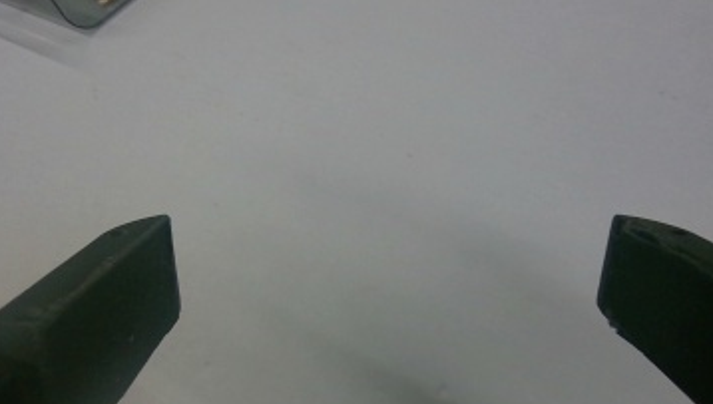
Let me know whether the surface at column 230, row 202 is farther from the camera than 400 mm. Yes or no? No
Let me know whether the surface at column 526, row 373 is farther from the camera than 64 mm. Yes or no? Yes
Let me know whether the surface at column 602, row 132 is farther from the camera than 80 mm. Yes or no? Yes
